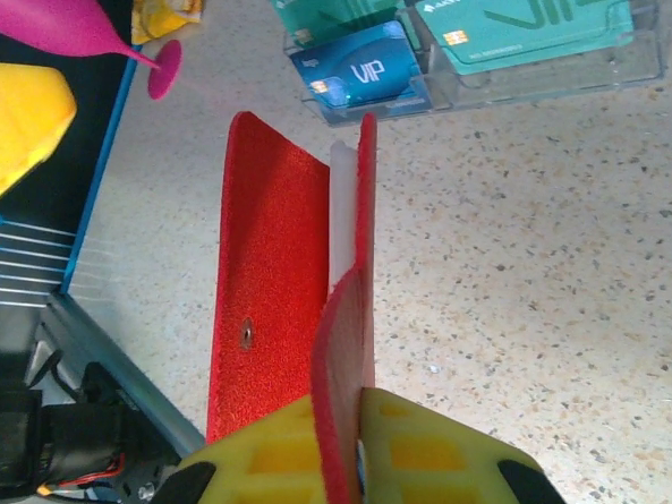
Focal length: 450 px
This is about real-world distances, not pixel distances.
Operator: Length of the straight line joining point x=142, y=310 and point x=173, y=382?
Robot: roughly 9.9 centimetres
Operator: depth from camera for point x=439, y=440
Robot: roughly 7.0 centimetres
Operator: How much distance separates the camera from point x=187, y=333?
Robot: roughly 38.9 centimetres
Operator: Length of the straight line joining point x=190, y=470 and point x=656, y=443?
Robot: roughly 17.9 centimetres
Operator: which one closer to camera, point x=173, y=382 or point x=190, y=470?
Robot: point x=190, y=470
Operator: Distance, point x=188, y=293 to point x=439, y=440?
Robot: roughly 36.1 centimetres
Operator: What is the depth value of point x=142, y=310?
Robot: roughly 45.3 centimetres
